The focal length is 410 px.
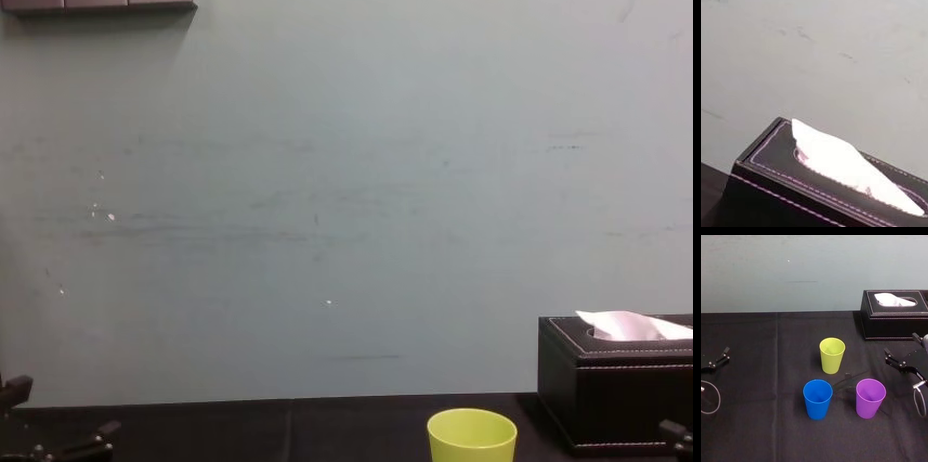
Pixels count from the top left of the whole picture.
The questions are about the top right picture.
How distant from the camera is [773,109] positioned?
0.68 metres

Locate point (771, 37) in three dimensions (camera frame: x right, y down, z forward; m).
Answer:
(-0.068, -0.118, 0.659)

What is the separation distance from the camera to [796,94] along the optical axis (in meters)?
0.67

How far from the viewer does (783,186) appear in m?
0.27

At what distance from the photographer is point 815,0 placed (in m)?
0.64

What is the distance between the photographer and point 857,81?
65.6cm

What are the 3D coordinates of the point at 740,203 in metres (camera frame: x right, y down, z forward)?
(-0.052, 0.063, 0.283)

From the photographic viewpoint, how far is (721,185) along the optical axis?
0.42m

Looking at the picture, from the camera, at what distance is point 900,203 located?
0.31m

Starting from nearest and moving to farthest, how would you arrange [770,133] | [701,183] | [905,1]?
[770,133]
[701,183]
[905,1]

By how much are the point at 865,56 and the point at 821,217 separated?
40.7 cm

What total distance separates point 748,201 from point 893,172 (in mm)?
148

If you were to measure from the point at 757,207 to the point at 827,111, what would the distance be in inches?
15.82

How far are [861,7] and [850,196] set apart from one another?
396 millimetres

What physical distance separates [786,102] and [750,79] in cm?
6.8

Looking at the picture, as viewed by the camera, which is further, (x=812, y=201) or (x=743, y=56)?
(x=743, y=56)

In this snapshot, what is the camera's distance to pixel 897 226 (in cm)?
28.3

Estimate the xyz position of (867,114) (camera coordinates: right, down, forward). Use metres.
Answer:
(0.079, 0.003, 0.665)

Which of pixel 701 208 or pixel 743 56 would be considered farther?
pixel 743 56

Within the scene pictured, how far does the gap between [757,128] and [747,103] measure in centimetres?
4.6

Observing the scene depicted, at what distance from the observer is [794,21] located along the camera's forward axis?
0.65m

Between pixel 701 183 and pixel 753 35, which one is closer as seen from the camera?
pixel 701 183

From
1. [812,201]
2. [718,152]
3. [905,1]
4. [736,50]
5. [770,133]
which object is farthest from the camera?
[718,152]
